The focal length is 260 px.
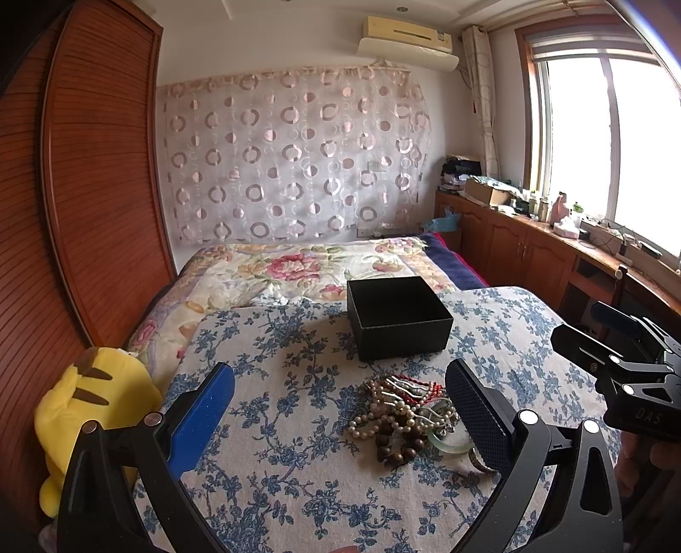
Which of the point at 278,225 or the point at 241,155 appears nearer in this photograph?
the point at 241,155

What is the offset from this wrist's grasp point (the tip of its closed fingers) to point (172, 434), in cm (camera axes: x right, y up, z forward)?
(-5.0, -0.8, -7.3)

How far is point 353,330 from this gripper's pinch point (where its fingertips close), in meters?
0.25

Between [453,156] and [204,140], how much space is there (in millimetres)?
2098

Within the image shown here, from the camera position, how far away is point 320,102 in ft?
5.51

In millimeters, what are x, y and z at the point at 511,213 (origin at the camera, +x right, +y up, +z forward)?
(1147, 506, 1424)

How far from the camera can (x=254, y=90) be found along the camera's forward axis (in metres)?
1.53

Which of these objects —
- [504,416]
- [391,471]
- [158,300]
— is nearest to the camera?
[504,416]

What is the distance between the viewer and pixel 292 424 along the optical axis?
25.1cm

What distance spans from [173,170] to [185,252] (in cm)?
73.5

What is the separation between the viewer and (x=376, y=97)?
5.606 feet

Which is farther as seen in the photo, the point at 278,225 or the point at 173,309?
the point at 278,225

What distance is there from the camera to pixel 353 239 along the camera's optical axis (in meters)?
2.28

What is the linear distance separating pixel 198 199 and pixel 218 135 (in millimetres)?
554

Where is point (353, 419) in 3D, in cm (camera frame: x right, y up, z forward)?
(1.5, -14.0, 25.8)

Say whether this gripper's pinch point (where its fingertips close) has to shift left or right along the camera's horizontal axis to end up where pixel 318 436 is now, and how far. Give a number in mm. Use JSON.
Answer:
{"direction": "left", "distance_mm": 22}

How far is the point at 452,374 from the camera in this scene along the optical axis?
0.333 ft

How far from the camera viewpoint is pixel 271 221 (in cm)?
207.4

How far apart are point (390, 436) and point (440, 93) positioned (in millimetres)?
2589

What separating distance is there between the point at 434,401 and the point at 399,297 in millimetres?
203

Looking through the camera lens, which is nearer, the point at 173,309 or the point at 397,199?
the point at 173,309

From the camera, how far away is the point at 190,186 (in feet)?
5.85

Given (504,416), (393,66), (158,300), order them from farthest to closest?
(393,66)
(158,300)
(504,416)

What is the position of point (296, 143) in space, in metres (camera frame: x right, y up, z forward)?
(-0.341, 1.147, 1.813)

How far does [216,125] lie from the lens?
1598 mm

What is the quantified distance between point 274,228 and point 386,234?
96.5 centimetres

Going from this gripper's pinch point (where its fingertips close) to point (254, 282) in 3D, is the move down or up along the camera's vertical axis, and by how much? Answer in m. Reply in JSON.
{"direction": "up", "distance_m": 0.066}
